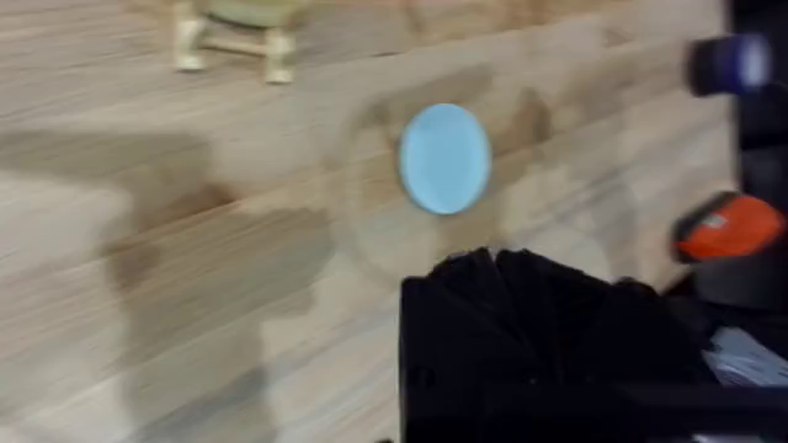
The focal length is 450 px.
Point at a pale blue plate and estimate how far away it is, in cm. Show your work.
Pixel: (445, 149)
Edge pixels: (445, 103), (445, 214)
Apparent size = 214 - 103 = 111 px
Actual size ≈ 11.5 cm
Depth = focal length · actual size / apparent size = 450 · 11.5 / 111 = 46.6 cm
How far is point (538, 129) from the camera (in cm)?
55.5
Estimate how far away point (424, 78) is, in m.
0.46
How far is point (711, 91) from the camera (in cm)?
74.9
